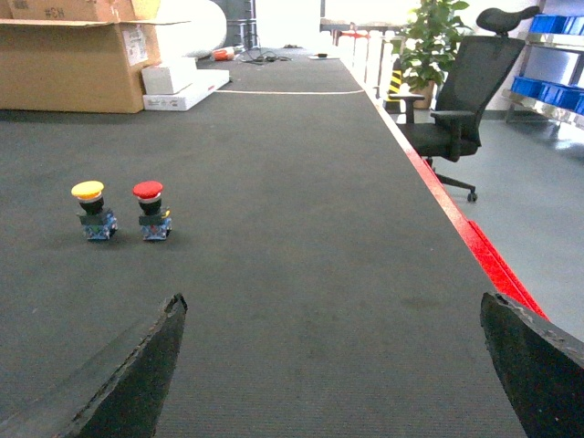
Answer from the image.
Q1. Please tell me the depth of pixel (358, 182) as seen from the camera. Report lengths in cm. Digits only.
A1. 71.6

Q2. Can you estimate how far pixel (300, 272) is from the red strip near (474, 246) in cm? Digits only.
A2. 25.9

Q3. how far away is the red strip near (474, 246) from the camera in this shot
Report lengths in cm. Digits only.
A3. 52.3

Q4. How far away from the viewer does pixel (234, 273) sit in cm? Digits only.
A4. 45.7

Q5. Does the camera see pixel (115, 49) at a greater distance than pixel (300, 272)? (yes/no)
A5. yes

